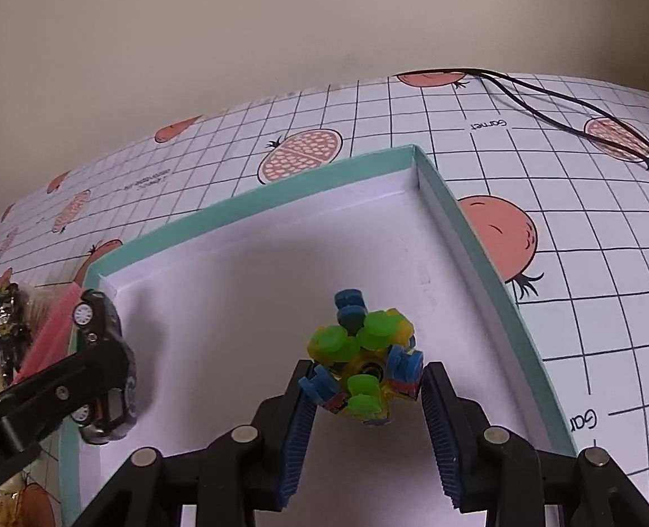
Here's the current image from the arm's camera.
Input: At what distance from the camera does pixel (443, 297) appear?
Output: Maybe 15.2 cm.
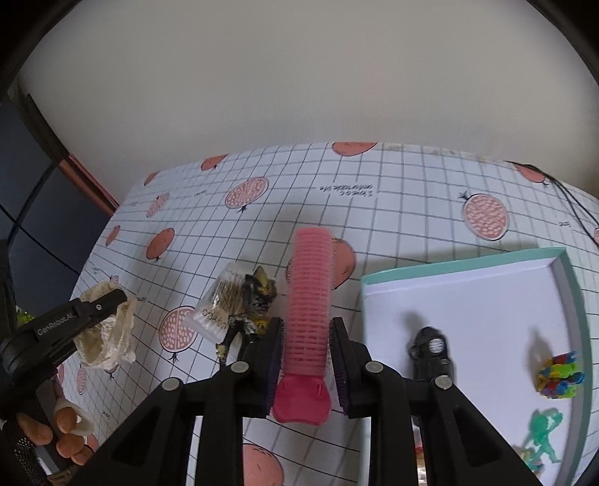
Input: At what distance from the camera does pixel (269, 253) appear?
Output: Maybe 25.4 cm.
